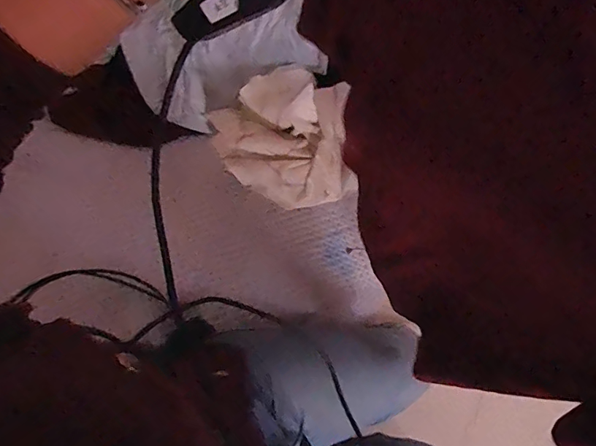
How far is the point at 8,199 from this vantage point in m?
0.619

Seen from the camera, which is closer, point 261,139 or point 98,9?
point 98,9

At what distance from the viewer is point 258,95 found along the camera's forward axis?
2.167ft

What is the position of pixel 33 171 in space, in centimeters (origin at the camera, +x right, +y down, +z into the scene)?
(-35.6, -6.7, 63.4)

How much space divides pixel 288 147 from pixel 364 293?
0.837ft

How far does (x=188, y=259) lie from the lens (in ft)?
2.215

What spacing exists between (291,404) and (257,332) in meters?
0.105

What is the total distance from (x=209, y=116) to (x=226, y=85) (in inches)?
2.19

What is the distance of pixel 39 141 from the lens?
65.6 cm

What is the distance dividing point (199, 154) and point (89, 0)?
468mm

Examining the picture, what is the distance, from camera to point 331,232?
2.246 ft

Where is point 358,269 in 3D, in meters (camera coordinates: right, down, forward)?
(0.098, 0.075, 0.682)

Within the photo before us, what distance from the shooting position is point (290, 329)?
1.944 ft

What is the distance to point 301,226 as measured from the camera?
692 mm

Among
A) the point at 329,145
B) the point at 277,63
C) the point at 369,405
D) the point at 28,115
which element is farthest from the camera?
the point at 277,63

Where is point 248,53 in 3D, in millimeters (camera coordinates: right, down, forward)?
(-73, -260, 701)

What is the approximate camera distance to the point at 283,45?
2.293 ft

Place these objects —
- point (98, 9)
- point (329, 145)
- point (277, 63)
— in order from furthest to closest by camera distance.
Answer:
point (277, 63) > point (329, 145) > point (98, 9)

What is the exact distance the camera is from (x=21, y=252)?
0.635 meters

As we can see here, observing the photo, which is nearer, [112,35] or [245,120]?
[112,35]

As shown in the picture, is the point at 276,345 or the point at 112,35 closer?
the point at 112,35

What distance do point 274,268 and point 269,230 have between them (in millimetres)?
64

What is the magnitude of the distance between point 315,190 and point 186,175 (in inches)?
8.39
